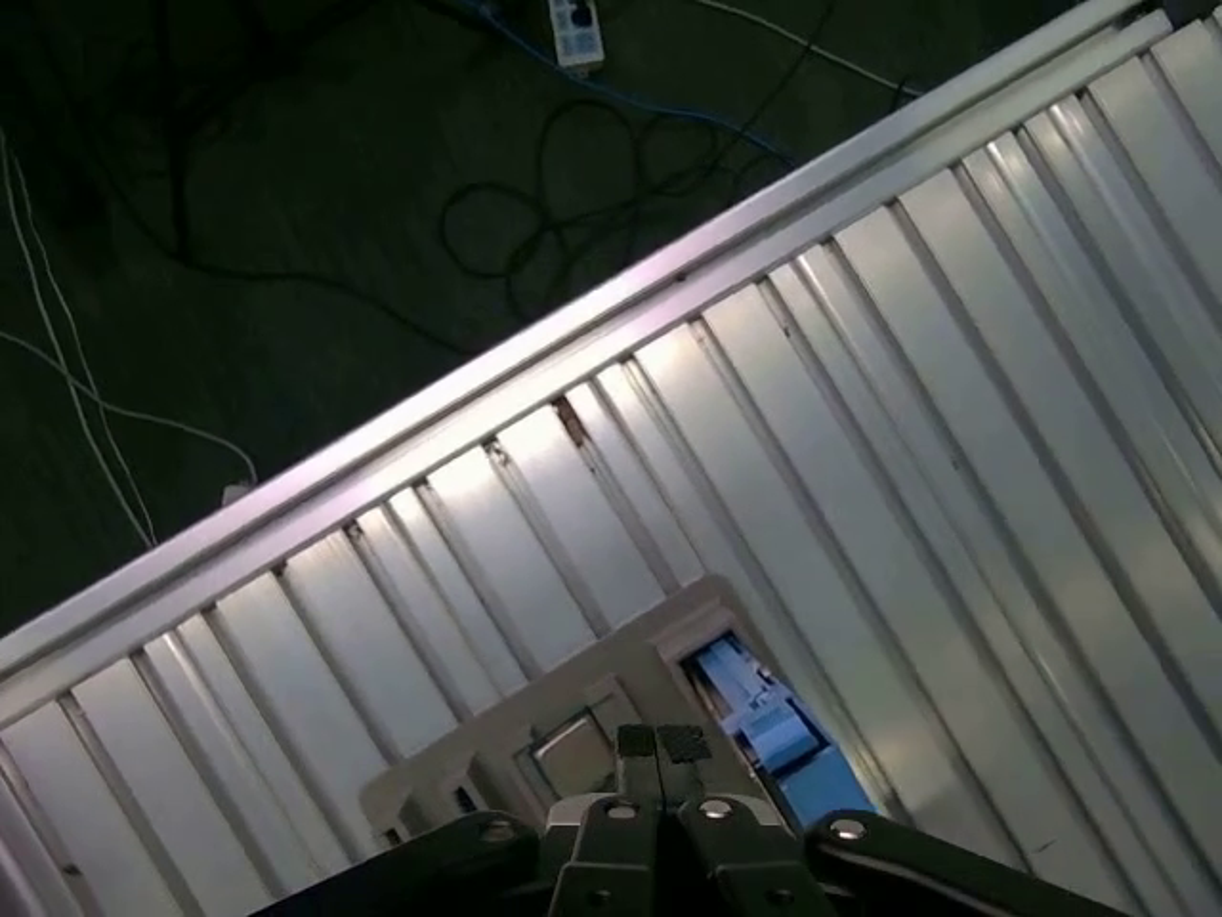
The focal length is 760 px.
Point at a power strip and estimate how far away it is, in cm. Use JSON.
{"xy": [569, 46], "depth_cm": 122.2}
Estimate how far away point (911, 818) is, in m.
0.378
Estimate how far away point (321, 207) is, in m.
1.208
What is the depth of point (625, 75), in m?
1.242
